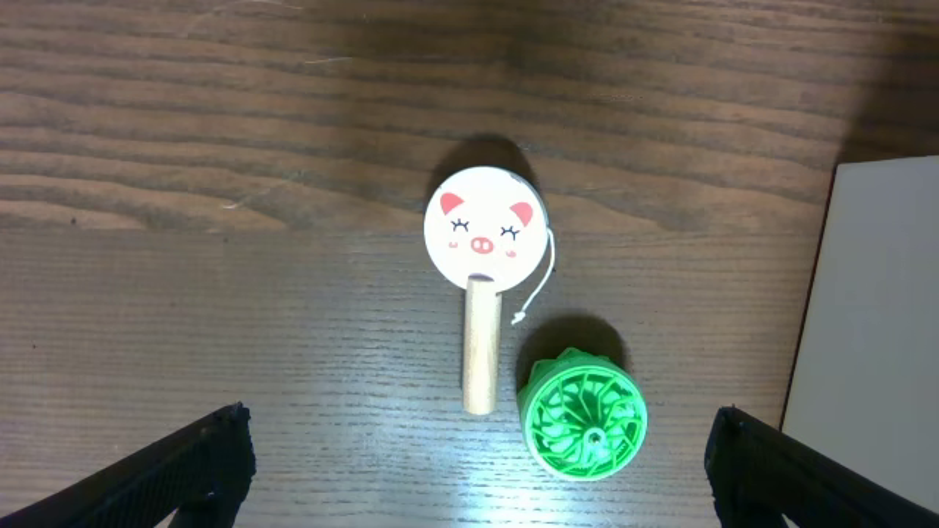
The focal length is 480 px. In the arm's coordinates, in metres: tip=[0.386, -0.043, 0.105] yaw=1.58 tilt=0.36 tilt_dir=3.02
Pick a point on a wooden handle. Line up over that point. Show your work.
Wooden handle: at (484, 299)
Going straight down, the gripper lands at: (458, 314)
Gap right in the picture ≈ 0.010 m
Gap up in the picture ≈ 0.010 m
Picture right, in the arm's axes = (cos(yaw), sin(yaw)) = (cos(1.58), sin(1.58)) = (-0.009, 1.000)
Picture up, in the arm's axes = (-sin(yaw), cos(yaw)) = (-1.000, -0.009)
Move = gap right * picture right + gap up * picture up = 0.010 * (-0.009, 1.000) + 0.010 * (-1.000, -0.009) = (-0.010, 0.010) m
Goal = tip + move = (0.386, -0.043) + (-0.010, 0.010) = (0.376, -0.033) m
Length of the move = sqrt((-0.010)^2 + 0.010^2) = 0.014 m
Lined up before the move (within 0.02 m)? 0.014 < 0.02, so yes
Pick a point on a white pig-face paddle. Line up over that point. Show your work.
White pig-face paddle: at (487, 233)
Going straight down, the gripper lands at: (458, 314)
Gap right in the picture ≈ 0.011 m
Gap up in the picture ≈ 0.036 m
Picture right, in the arm's axes = (cos(yaw), sin(yaw)) = (cos(1.58), sin(1.58)) = (-0.009, 1.000)
Picture up, in the arm's axes = (-sin(yaw), cos(yaw)) = (-1.000, -0.009)
Move = gap right * picture right + gap up * picture up = 0.011 * (-0.009, 1.000) + 0.036 * (-1.000, -0.009) = (-0.036, 0.011) m
Goal = tip + move = (0.386, -0.043) + (-0.036, 0.011) = (0.350, -0.032) m
Length of the move = sqrt((-0.036)^2 + 0.011^2) = 0.038 m
Lined up before the move (within 0.02 m)? 0.038 >= 0.02, so no
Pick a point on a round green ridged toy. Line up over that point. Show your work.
Round green ridged toy: at (581, 404)
Going straight down, the gripper lands at: (458, 314)
Gap right in the picture ≈ 0.049 m
Gap up in the picture ≈ -0.031 m
Picture right, in the arm's axes = (cos(yaw), sin(yaw)) = (cos(1.58), sin(1.58)) = (-0.009, 1.000)
Picture up, in the arm's axes = (-sin(yaw), cos(yaw)) = (-1.000, -0.009)
Move = gap right * picture right + gap up * picture up = 0.049 * (-0.009, 1.000) + (-0.031) * (-1.000, -0.009) = (0.031, 0.049) m
Goal = tip + move = (0.386, -0.043) + (0.031, 0.049) = (0.417, 0.006) m
Length of the move = sqrt(0.031^2 + 0.049^2) = 0.058 m
Lined up before the move (within 0.02 m)? 0.058 >= 0.02, so no
